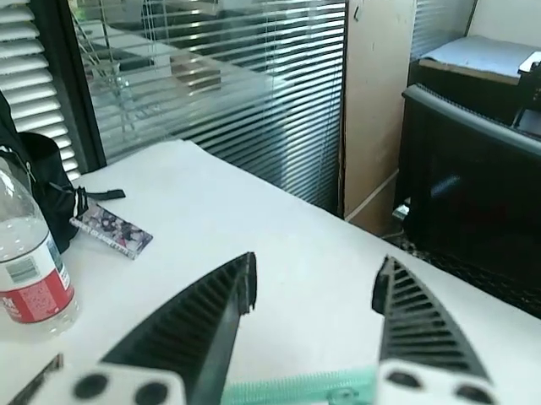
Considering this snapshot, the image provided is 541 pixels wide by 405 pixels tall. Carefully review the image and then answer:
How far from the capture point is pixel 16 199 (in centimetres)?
34.5

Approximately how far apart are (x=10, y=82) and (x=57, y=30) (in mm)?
104

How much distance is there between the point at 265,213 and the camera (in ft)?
1.996

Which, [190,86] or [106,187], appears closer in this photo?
[106,187]

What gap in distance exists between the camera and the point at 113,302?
0.456 m

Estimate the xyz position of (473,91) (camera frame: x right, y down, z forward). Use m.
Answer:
(0.703, -0.402, 1.381)

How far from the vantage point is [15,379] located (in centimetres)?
37.2

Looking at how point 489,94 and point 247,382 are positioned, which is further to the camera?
point 489,94

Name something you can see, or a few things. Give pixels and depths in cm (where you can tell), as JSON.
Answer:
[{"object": "small flat packet", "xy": [112, 229], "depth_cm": 53.0}, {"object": "wood-tone panel", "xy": [376, 101], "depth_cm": 123.9}, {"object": "wide white worktop", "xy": [287, 254], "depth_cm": 53.1}, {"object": "black bag", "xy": [38, 190], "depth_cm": 45.9}, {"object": "white table", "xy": [296, 279], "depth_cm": 49.3}, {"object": "water bottle", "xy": [30, 270]}]

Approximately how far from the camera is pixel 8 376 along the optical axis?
37.3cm

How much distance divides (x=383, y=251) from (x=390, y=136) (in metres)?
0.951

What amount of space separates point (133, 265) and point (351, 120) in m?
0.831

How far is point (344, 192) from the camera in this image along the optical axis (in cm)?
124.1

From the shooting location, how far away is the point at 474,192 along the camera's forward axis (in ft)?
1.765

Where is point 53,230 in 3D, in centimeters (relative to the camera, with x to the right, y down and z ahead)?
(-29.0, 3.6, 49.2)

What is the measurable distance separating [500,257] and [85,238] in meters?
0.611

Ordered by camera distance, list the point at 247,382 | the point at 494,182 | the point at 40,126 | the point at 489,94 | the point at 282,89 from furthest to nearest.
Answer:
the point at 489,94, the point at 282,89, the point at 40,126, the point at 494,182, the point at 247,382

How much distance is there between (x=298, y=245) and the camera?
54.7 cm
